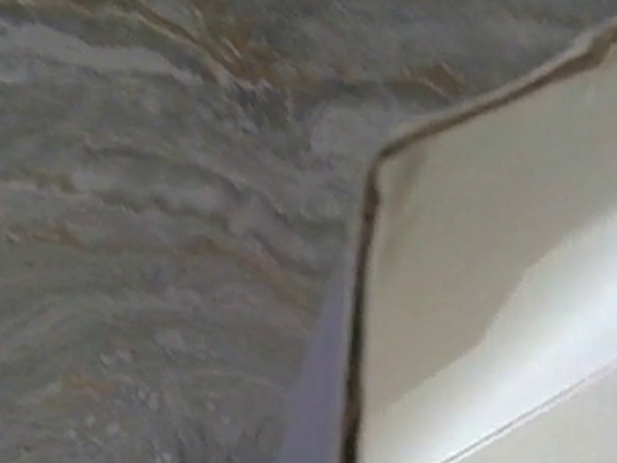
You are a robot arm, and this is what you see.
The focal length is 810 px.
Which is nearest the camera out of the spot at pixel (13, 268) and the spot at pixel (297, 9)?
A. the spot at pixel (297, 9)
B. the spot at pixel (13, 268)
B
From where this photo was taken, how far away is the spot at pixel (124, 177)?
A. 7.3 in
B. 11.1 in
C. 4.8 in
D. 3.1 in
B
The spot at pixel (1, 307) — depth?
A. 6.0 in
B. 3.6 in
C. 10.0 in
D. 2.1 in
C
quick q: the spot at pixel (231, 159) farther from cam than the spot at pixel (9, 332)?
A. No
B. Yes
B
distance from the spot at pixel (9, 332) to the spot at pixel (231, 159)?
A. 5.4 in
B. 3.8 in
B
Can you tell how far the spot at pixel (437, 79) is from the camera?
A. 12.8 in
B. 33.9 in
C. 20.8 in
A
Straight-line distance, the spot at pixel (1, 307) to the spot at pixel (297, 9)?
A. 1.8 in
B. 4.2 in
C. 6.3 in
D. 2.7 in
C
